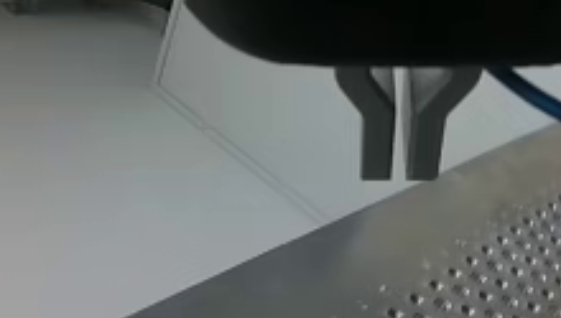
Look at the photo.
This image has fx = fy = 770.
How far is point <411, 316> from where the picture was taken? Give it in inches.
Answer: Somewhere near 14 inches.
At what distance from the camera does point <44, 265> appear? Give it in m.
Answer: I'd estimate 1.27 metres.
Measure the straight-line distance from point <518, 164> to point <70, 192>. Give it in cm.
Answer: Somewhere around 105 centimetres.
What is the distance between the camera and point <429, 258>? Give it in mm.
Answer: About 412 millimetres.
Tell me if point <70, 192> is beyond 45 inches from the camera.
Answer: yes
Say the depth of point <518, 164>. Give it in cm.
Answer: About 55 centimetres from the camera.
